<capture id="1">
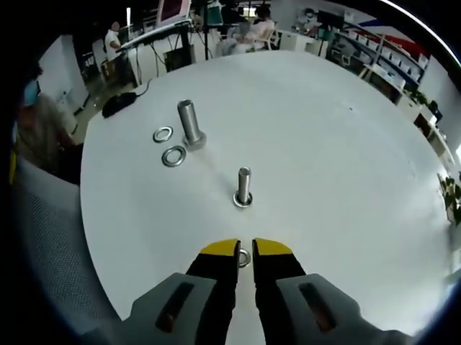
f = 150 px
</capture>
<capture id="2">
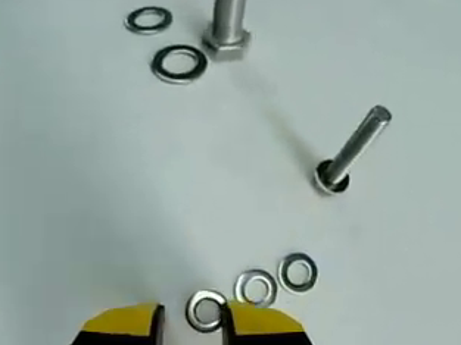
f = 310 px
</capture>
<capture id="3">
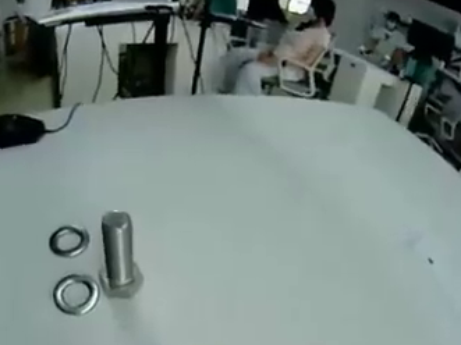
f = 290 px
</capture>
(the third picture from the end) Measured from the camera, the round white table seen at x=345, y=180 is 18 centimetres away.
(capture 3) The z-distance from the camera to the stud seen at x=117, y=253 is 17 centimetres.
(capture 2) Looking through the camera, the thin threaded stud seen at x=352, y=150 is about 13 centimetres away.
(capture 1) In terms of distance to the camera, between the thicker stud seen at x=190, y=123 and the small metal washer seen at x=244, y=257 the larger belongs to the thicker stud.
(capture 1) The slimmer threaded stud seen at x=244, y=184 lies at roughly 12 centimetres from the camera.
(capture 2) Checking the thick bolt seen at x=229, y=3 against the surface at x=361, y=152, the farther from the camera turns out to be the thick bolt seen at x=229, y=3.
